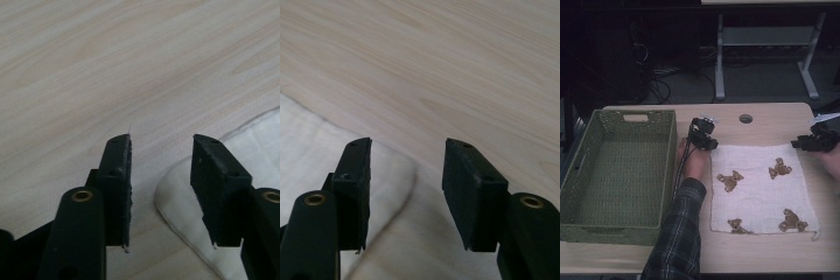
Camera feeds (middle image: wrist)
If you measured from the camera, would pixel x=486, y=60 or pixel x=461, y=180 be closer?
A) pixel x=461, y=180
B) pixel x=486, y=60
A

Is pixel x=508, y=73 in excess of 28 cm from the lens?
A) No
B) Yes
A

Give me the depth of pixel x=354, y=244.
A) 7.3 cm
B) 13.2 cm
A

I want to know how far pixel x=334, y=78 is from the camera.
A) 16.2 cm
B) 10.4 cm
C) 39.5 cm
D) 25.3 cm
A

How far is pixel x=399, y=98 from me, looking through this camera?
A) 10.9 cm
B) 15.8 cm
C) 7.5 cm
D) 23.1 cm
B

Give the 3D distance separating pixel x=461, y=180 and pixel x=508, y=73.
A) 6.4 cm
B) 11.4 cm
B

